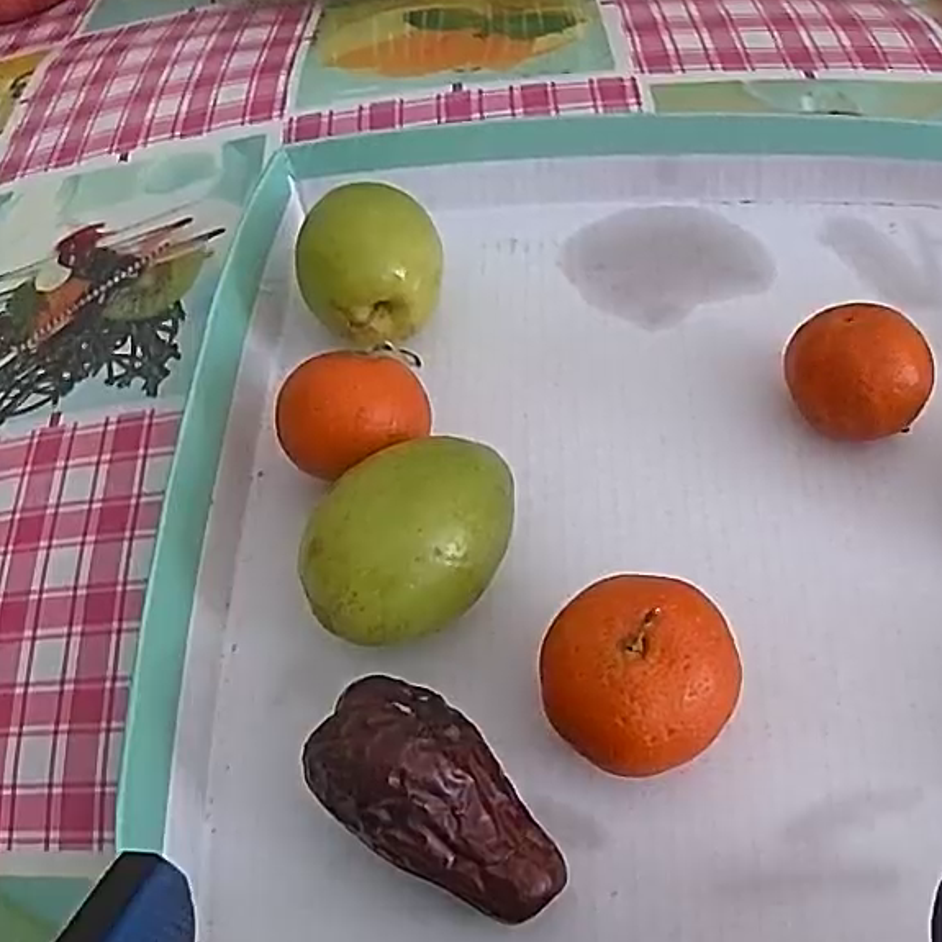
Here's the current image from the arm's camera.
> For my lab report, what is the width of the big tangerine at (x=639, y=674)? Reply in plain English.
Somewhere near 3.7 cm.
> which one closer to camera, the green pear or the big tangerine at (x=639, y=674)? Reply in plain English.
Looks like the big tangerine.
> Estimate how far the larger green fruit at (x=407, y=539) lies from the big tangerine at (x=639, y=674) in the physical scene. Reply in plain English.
I get 5.3 cm.
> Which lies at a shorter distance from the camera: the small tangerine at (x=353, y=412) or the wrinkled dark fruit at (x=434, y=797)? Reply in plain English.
I'd say the wrinkled dark fruit.
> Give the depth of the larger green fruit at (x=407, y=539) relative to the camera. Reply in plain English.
That's 19.6 cm.
